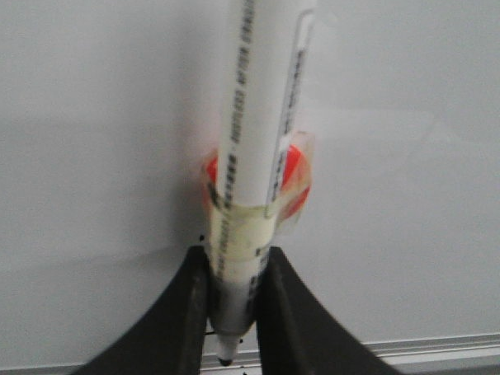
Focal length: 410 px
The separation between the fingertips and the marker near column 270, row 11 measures 7.6 cm.
